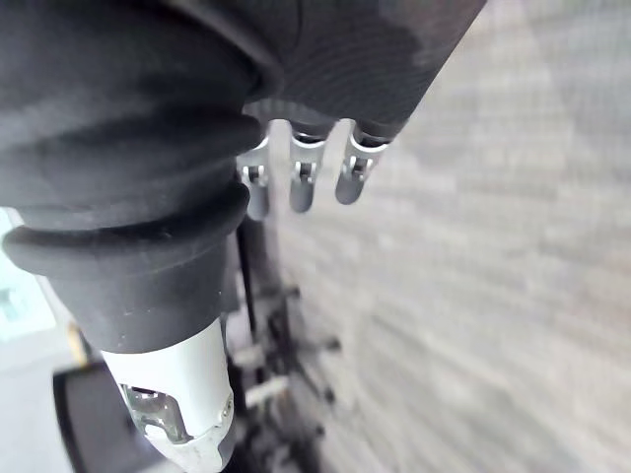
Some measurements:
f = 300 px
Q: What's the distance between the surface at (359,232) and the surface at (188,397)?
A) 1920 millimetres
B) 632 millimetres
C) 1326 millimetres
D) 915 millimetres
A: D
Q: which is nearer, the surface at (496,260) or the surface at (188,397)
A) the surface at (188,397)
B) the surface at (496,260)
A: A
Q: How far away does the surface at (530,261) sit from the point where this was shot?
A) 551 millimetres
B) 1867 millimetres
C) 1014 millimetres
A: A
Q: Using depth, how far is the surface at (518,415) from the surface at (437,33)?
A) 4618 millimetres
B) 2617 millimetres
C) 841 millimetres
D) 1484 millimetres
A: C
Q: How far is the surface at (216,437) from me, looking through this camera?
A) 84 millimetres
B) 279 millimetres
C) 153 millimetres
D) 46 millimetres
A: A
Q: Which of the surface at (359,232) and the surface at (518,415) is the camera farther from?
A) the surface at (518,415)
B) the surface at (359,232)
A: B
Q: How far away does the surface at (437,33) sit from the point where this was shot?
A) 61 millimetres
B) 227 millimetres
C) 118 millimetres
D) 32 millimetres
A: A
